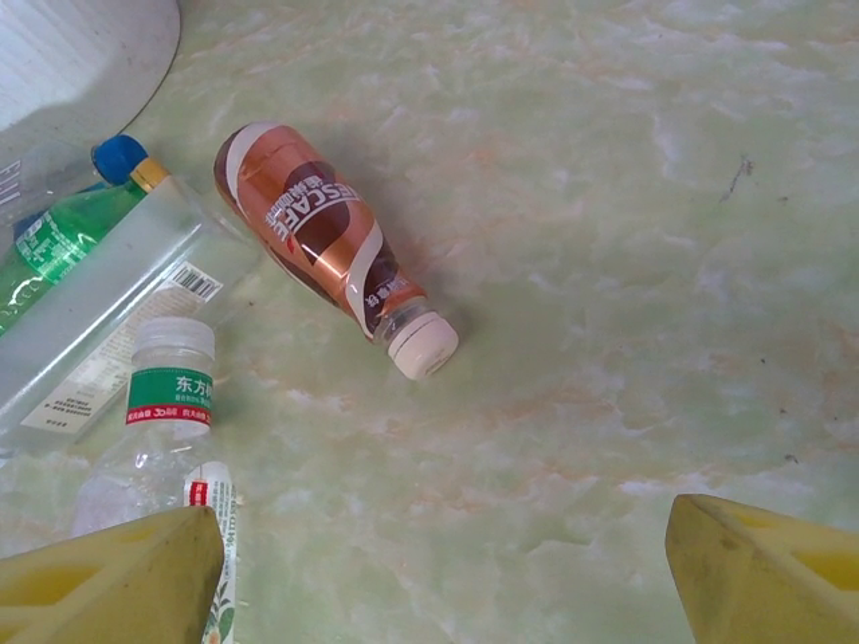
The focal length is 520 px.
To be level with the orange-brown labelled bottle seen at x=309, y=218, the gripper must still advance eighteen centimetres.
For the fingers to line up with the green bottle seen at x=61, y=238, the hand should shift twenty-two centimetres to the left.
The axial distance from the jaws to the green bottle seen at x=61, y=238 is twenty-three centimetres.
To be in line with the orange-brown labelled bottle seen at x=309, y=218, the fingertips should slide six centimetres to the left.
